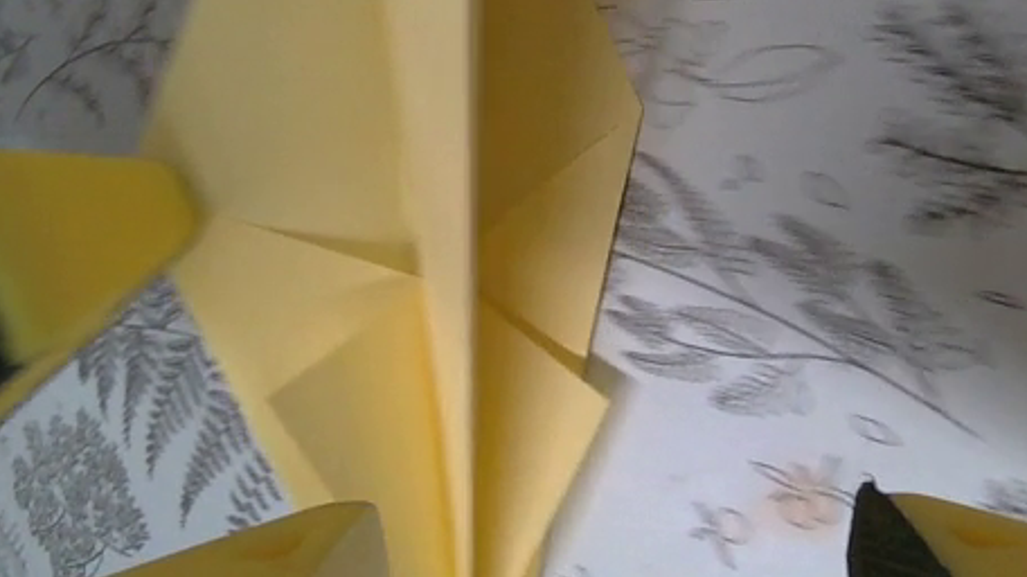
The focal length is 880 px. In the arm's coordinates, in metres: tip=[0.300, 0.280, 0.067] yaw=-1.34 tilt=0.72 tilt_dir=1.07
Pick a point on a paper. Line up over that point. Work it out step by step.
Paper: at (406, 170)
Going straight down, the gripper lands at: (807, 431)
Gap right in the picture ≈ -0.060 m
Gap up in the picture ≈ 0.043 m
Picture right, in the arm's axes = (cos(yaw), sin(yaw)) = (cos(-1.34), sin(-1.34)) = (0.229, -0.973)
Picture up, in the arm's axes = (-sin(yaw), cos(yaw)) = (0.973, 0.229)
Move = gap right × picture right + gap up × picture up = -0.060 × (0.229, -0.973) + 0.043 × (0.973, 0.229) = (0.028, 0.068) m
New position = tip + move = (0.300, 0.280) + (0.028, 0.068) = (0.328, 0.348) m
Distance to move = √(0.028² + 0.068²) = 0.074 m
Lined up to begin with (within 0.02 m)? 0.074 ≥ 0.02, so no
